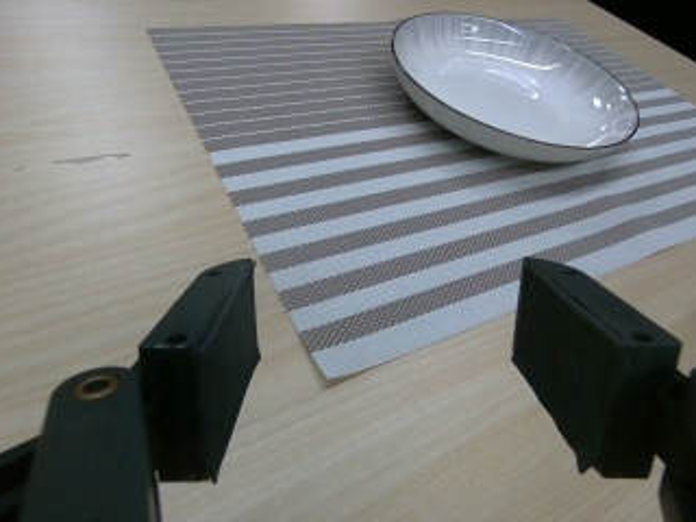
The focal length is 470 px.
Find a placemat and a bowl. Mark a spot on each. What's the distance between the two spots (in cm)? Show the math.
Placemat: pixel (399, 218), depth ≈ 25.5 cm
Bowl: pixel (496, 81), depth ≈ 37.9 cm
Offset in the image plane ≈ 15.2 cm
Depth offset = 37.9 − 25.5 = 12.4 cm
Straight-line distance = √(offset in the image plane² + depth offset²) = √(15.2² + 12.4²) = 19.6 cm
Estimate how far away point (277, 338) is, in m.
0.193
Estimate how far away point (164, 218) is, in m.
0.225
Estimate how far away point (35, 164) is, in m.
0.231
